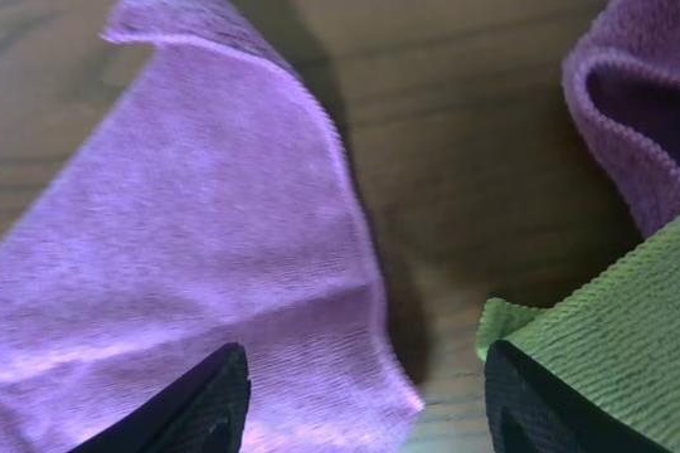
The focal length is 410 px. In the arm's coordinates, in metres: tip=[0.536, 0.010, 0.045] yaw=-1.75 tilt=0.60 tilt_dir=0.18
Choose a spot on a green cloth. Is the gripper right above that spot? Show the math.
Green cloth: pixel (651, 340)
Spot straight below the gripper: (396, 341)
Gap right in the image: about 0.069 m
Gap up in the image: about 0.007 m
Image right, in the arm's axes = (cos(yaw), sin(yaw)) = (cos(-1.75), sin(-1.75)) = (-0.178, -0.984)
Image up, in the arm's axes = (-sin(yaw), cos(yaw)) = (0.984, -0.178)
Move = gap right * image right + gap up * image up = 0.069 * (-0.178, -0.984) + 0.007 * (0.984, -0.178) = (-0.005, -0.069) m
Goal = tip + move = (0.536, 0.010) + (-0.005, -0.069) = (0.531, -0.059) m
Distance to move = sqrt((-0.005)^2 + (-0.069)^2) = 0.069 m
Lined up (within 0.02 m)? 0.069 >= 0.02, so no
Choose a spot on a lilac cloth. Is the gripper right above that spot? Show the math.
Lilac cloth: pixel (187, 247)
Spot straight below the gripper: (396, 341)
Gap right in the image: about -0.089 m
Gap up in the image: about 0.035 m
Image right, in the arm's axes = (cos(yaw), sin(yaw)) = (cos(-1.75), sin(-1.75)) = (-0.178, -0.984)
Image up, in the arm's axes = (-sin(yaw), cos(yaw)) = (0.984, -0.178)
Move = gap right * image right + gap up * image up = -0.089 * (-0.178, -0.984) + 0.035 * (0.984, -0.178) = (0.050, 0.081) m
Goal = tip + move = (0.536, 0.010) + (0.050, 0.081) = (0.586, 0.091) m
Distance to move = sqrt(0.050^2 + 0.081^2) = 0.095 m
Lined up (within 0.02 m)? 0.095 >= 0.02, so no
